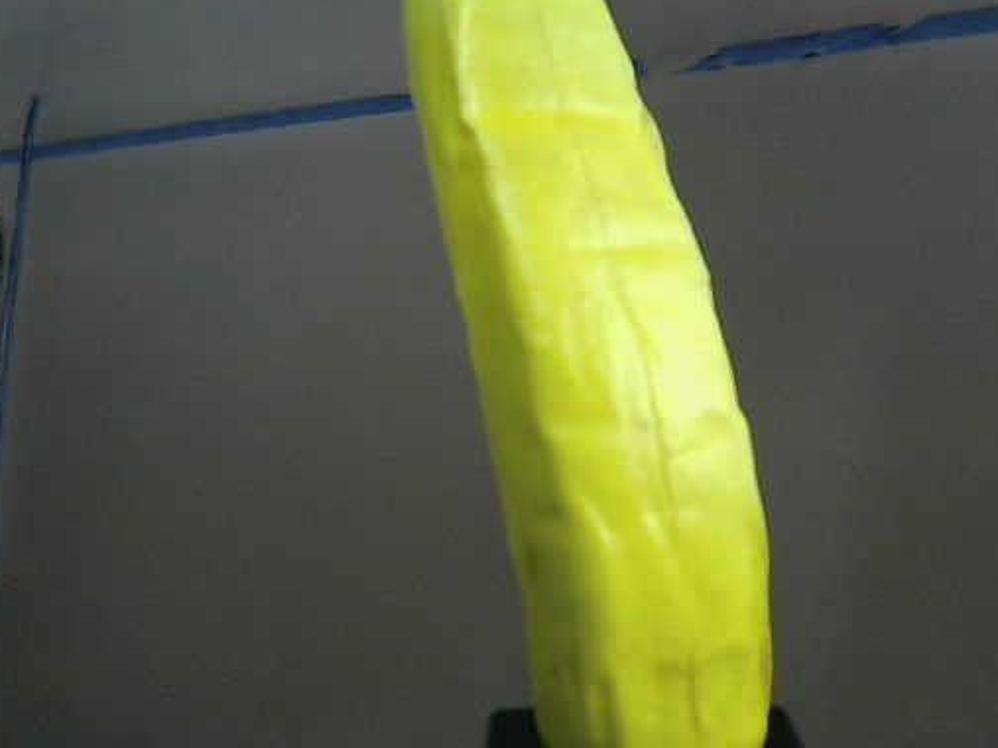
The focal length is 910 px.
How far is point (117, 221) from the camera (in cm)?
54.2
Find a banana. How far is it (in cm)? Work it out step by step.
Position in the image: (593, 355)
Edges: (470, 340), (710, 292)
Apparent size = sqrt((710 - 470)^2 + (340 - 292)^2) = 245 px
Actual size ≈ 3.8 cm
Distance from the camera = focal length * actual size / apparent size = 910 * 3.8 / 245 = 14.1 cm
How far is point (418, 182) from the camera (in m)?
0.448
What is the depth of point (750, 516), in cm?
13.3
